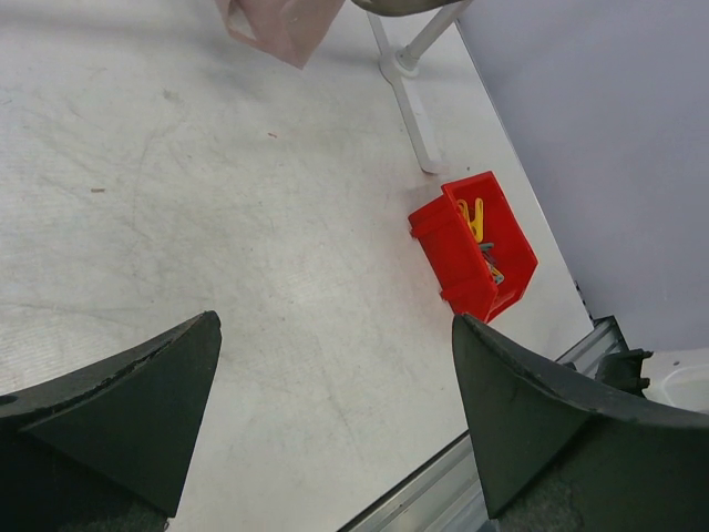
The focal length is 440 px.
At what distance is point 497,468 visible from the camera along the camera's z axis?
103 millimetres

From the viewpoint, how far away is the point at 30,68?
358 mm

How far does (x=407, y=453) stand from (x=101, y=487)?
41.5 cm

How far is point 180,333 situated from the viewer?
0.388ft

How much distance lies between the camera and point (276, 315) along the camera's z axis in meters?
0.418

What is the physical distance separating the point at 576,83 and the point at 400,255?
0.519 metres

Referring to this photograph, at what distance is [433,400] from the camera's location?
0.498 metres

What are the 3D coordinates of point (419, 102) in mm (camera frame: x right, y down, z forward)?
(100, -250, 646)

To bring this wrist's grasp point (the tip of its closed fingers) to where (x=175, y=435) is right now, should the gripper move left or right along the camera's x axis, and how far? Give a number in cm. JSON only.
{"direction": "left", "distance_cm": 4.1}

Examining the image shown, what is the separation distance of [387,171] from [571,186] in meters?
0.437

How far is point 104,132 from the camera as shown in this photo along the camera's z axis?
37.6cm

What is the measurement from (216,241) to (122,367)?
0.325m

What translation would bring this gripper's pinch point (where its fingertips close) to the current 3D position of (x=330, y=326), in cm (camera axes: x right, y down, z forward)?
(-1.7, 4.0, 30.0)

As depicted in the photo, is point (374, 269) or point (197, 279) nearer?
point (197, 279)

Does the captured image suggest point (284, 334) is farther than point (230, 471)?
Yes

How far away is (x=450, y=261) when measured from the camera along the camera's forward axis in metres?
0.543

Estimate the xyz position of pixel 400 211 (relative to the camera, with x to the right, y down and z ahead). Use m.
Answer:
(0.063, -0.078, 0.571)

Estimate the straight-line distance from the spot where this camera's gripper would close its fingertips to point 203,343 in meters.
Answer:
0.044

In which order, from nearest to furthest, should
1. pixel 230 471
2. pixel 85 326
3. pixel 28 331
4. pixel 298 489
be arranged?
pixel 28 331, pixel 85 326, pixel 230 471, pixel 298 489

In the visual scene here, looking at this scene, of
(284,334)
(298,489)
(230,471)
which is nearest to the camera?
(230,471)

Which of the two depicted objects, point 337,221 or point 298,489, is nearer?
point 298,489

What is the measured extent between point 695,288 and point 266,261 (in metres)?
0.708

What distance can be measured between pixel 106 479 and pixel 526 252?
57.4 cm

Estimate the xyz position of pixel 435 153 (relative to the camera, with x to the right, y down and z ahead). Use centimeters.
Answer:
(12.1, -16.9, 62.7)

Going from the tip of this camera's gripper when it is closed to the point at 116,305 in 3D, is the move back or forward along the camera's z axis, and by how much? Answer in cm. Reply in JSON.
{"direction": "forward", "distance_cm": 19.0}

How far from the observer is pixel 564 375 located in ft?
0.298

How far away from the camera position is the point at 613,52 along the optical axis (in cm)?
72.1
